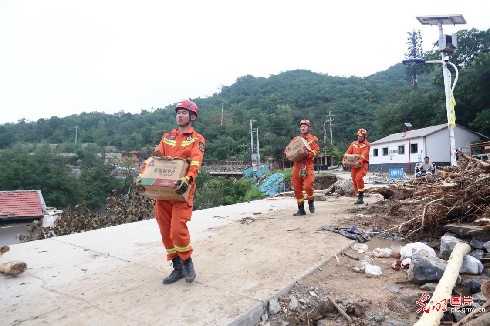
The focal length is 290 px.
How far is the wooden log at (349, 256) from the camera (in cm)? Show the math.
Edges: (340, 252), (359, 260)
Actual size ≈ 22.9 cm
Size in pixels = √((359 - 340)² + (260 - 252)²) = 21 px
Depth = focal length × actual size / size in pixels = 290 × 22.9 / 21 = 316.2 cm
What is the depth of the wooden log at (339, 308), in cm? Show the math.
Edges: (327, 296), (352, 323)
Actual size ≈ 28.0 cm
Size in pixels = √((352 - 327)² + (323 - 296)²) = 37 px
Depth = focal length × actual size / size in pixels = 290 × 28.0 / 37 = 219.5 cm
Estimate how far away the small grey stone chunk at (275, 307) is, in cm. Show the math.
Edges: (272, 298), (272, 315)
Actual size ≈ 12.9 cm
Size in pixels = 315 - 298 = 17 px
Depth = focal length × actual size / size in pixels = 290 × 12.9 / 17 = 220.1 cm
